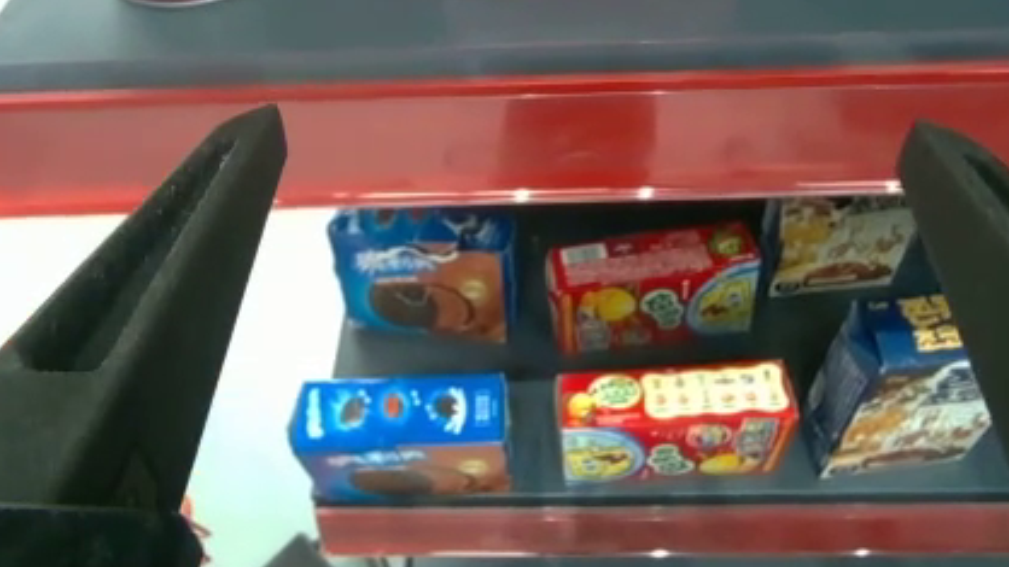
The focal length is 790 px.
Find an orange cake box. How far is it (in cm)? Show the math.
Location: (686, 418)
Opposite edges: (561, 429), (798, 415)
Apparent size = sqrt((798 - 561)^2 + (429 - 415)^2) = 237 px
Actual size: about 15.0 cm
Depth = focal length * actual size / apparent size = 790 * 15.0 / 237 = 50.0 cm
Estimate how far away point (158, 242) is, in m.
0.095
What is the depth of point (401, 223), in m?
0.595
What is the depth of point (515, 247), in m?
0.622
